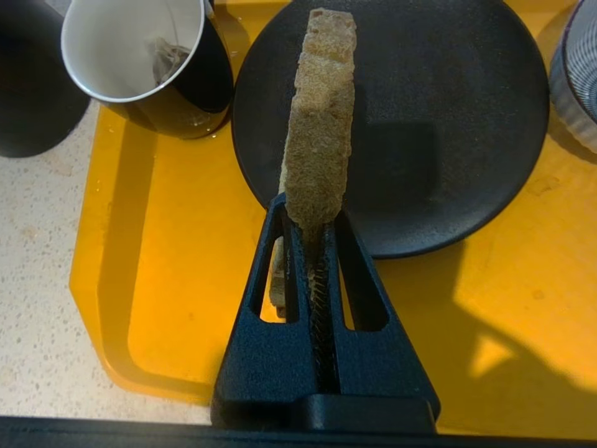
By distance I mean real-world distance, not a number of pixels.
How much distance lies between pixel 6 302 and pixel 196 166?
188mm

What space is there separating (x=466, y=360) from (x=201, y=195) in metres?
0.21

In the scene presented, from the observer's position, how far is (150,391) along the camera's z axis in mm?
266

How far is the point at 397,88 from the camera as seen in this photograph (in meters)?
0.27

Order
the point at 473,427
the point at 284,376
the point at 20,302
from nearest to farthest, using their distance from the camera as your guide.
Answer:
the point at 284,376 < the point at 473,427 < the point at 20,302

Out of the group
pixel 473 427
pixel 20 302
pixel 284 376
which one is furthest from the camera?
pixel 20 302

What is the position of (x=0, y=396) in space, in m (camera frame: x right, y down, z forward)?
(-0.229, 0.133, 0.289)

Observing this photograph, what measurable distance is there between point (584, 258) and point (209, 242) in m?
0.24

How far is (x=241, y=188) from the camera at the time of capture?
286 mm

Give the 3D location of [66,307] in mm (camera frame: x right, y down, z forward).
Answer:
(-178, 64, 292)

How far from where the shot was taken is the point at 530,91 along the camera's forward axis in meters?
0.25

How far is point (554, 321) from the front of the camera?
0.25 meters

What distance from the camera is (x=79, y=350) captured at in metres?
0.29

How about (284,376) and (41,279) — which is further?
(41,279)

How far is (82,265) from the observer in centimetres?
26.9

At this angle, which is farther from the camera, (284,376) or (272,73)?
(272,73)

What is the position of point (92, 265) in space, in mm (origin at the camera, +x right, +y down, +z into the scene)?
(-144, 29, 268)

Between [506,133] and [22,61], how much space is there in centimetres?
31.9

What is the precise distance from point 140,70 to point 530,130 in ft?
0.81

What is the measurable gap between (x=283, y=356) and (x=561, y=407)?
240 millimetres

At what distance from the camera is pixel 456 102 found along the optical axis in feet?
0.85

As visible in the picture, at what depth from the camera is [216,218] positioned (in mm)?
286

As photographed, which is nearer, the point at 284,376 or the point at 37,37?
the point at 284,376
